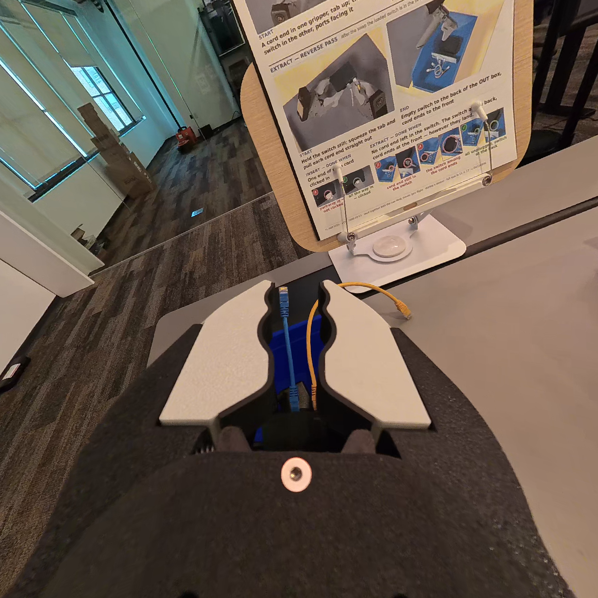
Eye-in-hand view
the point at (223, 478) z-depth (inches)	1.9
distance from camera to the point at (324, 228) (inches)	13.9
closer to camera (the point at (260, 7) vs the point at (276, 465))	point at (276, 465)
